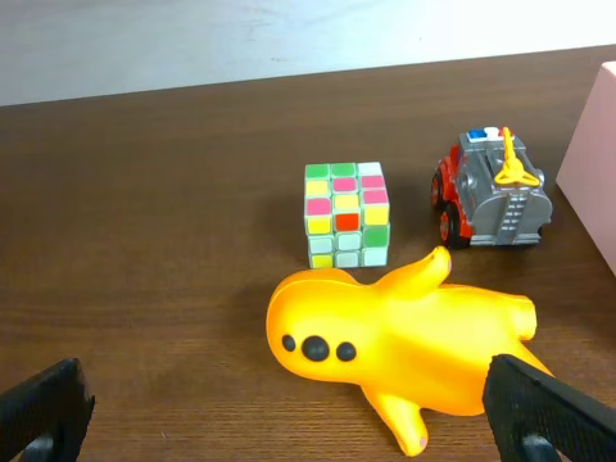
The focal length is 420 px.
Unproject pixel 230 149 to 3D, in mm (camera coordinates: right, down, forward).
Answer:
(-86, -89, 454)

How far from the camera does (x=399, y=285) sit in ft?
0.694

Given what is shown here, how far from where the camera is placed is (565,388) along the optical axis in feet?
0.252

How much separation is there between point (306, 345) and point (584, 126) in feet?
0.891

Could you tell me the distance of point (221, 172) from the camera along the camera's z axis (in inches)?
16.67

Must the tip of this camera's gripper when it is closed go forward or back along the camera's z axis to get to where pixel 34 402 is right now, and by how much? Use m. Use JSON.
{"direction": "back", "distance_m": 0.022}

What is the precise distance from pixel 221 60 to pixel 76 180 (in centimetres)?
26.3

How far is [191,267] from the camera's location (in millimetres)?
327

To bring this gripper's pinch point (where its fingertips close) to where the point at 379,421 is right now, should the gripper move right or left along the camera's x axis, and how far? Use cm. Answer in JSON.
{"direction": "right", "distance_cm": 4.4}

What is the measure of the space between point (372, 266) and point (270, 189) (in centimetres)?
13.4

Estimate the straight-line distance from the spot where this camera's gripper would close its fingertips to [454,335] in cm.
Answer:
13.3

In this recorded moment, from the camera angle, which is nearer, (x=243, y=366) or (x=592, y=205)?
(x=243, y=366)

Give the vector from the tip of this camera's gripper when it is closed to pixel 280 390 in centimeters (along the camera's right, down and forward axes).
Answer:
(-1.2, 6.1, 15.1)

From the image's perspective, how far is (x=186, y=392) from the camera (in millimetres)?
249

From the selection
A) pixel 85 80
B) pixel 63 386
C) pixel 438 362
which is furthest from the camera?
pixel 85 80

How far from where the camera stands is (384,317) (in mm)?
209

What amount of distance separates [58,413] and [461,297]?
183mm

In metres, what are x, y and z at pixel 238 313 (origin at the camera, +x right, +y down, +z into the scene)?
(-0.049, 0.058, 0.290)

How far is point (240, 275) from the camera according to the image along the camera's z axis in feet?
1.039

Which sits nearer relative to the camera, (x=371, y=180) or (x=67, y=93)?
(x=371, y=180)

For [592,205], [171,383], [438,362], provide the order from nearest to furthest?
[438,362] < [171,383] < [592,205]

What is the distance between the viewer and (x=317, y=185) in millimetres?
294

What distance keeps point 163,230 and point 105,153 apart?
17.8cm

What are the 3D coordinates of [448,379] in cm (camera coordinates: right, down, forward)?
(6.8, 7.2, 20.3)

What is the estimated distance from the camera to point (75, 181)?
43.5 cm

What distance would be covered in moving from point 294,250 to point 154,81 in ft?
1.341

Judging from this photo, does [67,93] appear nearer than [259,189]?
No
